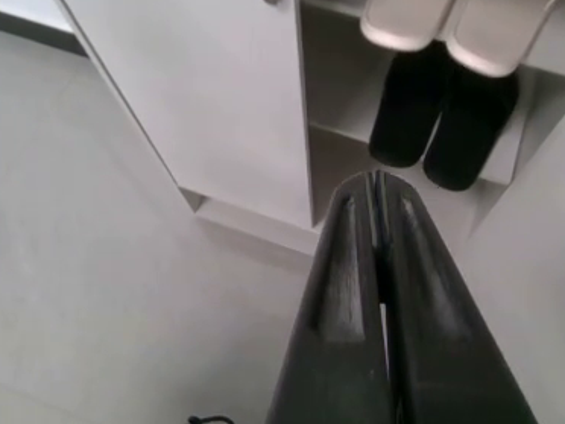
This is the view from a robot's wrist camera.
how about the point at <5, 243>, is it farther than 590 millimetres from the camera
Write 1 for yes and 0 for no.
1
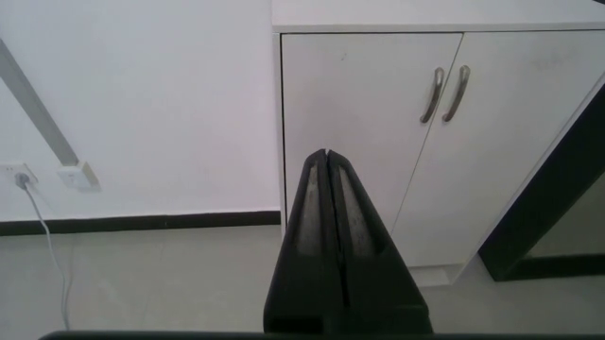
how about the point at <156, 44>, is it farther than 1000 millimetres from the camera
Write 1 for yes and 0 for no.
0
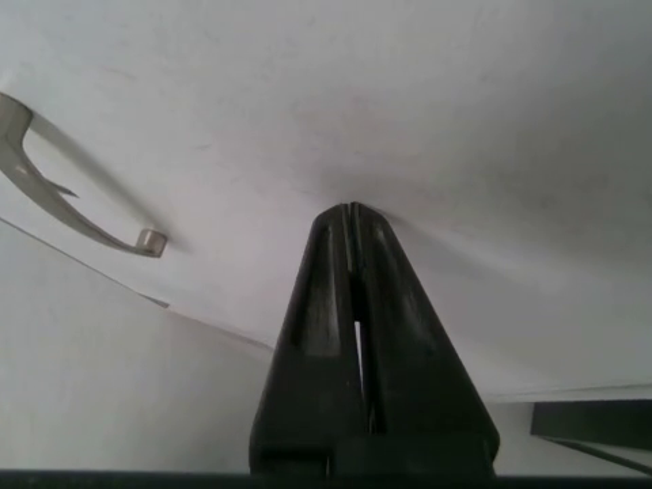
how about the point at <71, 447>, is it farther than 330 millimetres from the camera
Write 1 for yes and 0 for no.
1
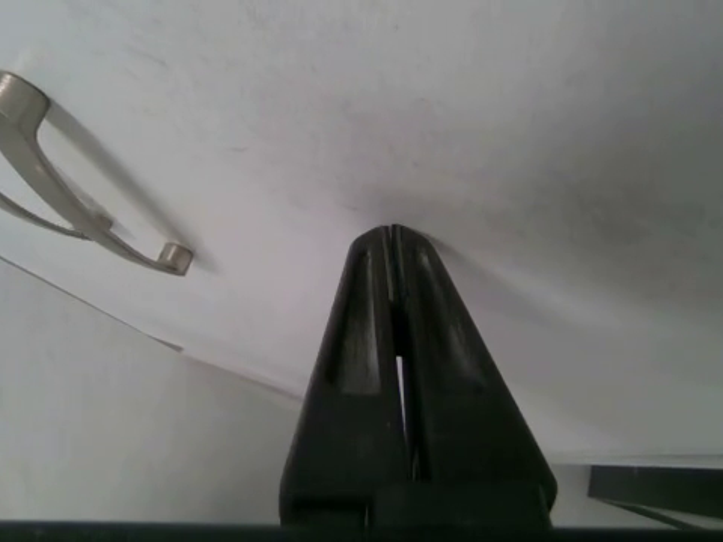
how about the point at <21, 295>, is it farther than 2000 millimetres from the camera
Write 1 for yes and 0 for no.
0
